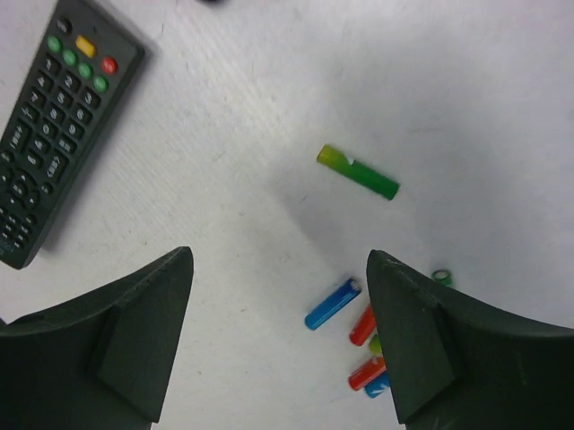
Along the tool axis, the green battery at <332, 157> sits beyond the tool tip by 0.06m.
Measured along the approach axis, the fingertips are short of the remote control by 0.09m.
